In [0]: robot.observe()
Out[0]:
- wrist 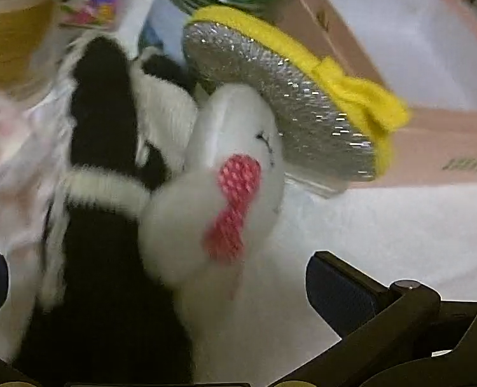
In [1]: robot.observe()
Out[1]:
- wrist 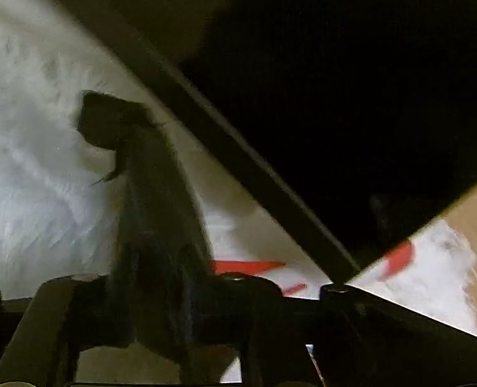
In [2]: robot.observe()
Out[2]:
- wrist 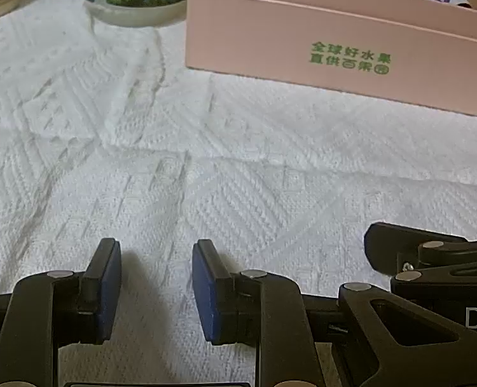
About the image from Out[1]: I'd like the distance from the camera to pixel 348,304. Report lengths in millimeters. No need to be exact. 92 mm.
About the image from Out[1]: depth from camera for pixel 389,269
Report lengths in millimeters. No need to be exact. 314 mm.
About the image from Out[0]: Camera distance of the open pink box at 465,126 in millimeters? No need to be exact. 260 mm.
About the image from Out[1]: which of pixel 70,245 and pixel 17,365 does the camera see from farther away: Pixel 70,245.
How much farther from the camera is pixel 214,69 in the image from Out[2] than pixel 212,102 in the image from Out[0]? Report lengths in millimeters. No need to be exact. 127 mm.
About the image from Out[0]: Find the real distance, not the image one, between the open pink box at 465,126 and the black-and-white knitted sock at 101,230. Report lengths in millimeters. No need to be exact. 222 mm.
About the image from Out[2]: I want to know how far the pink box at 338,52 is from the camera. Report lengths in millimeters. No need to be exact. 269 mm.
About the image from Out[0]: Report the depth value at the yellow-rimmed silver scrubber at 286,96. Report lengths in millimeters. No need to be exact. 169 mm.
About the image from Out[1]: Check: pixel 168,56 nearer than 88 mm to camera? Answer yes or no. No.
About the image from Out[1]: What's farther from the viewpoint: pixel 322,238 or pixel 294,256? Pixel 294,256.
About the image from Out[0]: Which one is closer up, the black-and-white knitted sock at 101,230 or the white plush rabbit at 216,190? The black-and-white knitted sock.
